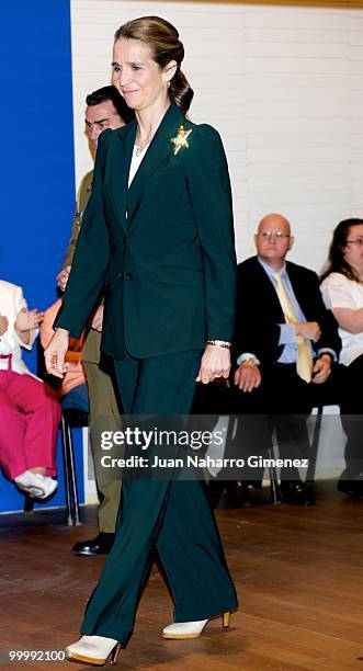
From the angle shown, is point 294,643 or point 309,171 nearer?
point 294,643

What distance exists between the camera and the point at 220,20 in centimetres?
670

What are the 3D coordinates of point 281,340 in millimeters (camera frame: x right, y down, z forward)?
(501, 25, 6184)

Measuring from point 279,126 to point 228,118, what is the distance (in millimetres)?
334

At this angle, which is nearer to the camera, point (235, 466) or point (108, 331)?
point (108, 331)

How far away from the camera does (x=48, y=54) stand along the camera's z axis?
243 inches

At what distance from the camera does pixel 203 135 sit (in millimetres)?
3176

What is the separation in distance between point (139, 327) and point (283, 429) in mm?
3142

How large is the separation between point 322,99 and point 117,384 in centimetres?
421

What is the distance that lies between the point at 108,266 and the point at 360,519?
2.66 m

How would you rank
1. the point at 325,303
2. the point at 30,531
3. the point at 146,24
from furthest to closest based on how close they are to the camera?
the point at 325,303 > the point at 30,531 > the point at 146,24

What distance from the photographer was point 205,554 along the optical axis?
3.31 m

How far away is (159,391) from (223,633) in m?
0.78

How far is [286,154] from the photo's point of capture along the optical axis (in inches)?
274

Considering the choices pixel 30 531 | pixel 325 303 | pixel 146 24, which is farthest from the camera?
pixel 325 303

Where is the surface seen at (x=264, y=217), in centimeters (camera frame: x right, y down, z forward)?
(44, -63, 655)

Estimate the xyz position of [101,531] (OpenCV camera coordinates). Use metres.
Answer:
(-0.31, 0.77, 4.82)

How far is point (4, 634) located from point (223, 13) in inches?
165

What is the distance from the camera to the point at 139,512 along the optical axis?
3072mm

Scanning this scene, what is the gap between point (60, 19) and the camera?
622 cm

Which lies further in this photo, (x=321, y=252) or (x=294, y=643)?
(x=321, y=252)

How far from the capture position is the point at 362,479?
20.7 feet

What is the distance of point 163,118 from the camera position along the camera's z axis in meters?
3.22
